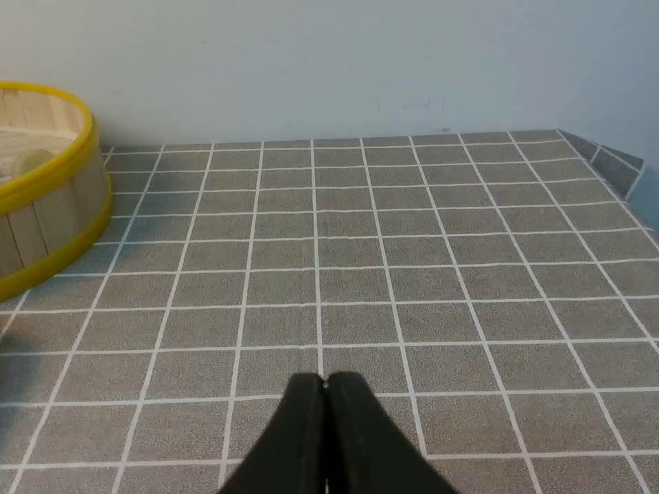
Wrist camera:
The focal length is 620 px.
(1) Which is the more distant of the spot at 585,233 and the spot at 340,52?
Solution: The spot at 340,52
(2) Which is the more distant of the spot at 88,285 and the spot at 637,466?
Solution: The spot at 88,285
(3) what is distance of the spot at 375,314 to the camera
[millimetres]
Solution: 362 millimeters
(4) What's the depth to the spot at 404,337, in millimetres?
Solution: 346 millimeters
